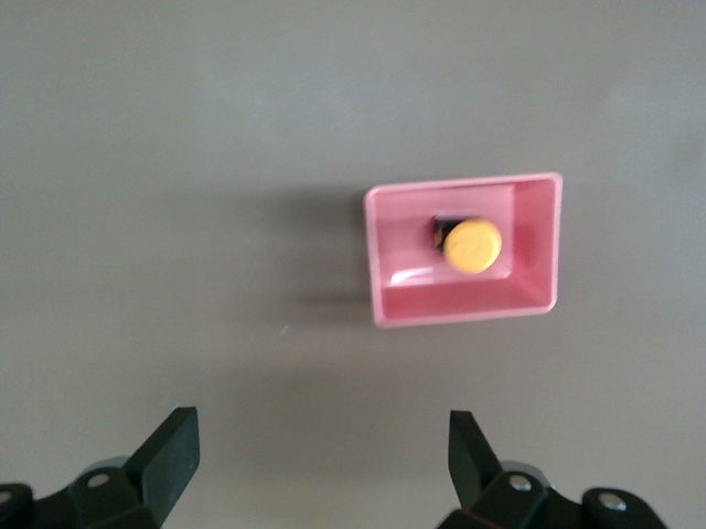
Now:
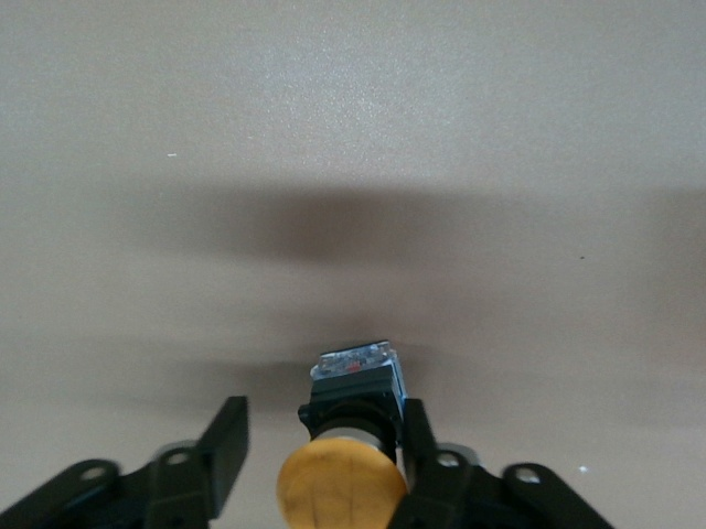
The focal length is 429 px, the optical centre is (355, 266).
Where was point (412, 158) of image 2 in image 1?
[167, 184]
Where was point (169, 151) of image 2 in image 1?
[51, 187]
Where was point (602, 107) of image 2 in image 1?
[251, 156]
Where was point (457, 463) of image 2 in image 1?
on the gripper
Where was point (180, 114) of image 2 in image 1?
[54, 169]
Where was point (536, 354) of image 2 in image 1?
[245, 275]
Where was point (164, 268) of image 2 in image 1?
[56, 243]
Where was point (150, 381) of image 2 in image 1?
[55, 302]
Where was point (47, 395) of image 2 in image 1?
[2, 312]
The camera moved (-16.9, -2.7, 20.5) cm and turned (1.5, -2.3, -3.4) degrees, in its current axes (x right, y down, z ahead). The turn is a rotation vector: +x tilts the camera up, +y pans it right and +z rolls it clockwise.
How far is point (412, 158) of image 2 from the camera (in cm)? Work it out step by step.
Match in image 1: (167, 184)
Lens distortion: small
Without the rotation = (167, 184) rotated by (-1.5, 2.3, 3.4) degrees = (193, 187)
Shift in x = 193 - 412 = -219 px
Pixels from centre = 193 - 355 = -162 px
Depth = (focal length * move right - pixels from centre * move ahead) / shift = (429 * (-16.9) - (-162) * 20.5) / (-219) = (-7250.1 - (-3321)) / (-219) = -3929.1 / (-219) = 17.9 cm
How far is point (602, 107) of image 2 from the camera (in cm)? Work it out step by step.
Match in image 1: (251, 156)
Lens distortion: small
Without the rotation = (251, 156) rotated by (-1.5, 2.3, 3.4) degrees = (276, 163)
Shift in x = 276 - 602 = -326 px
Pixels from centre = 276 - 355 = -79 px
Depth = (focal length * move right - pixels from centre * move ahead) / shift = (429 * (-16.9) - (-79) * 20.5) / (-326) = (-7250.1 - (-1619.5)) / (-326) = -5630.6 / (-326) = 17.3 cm
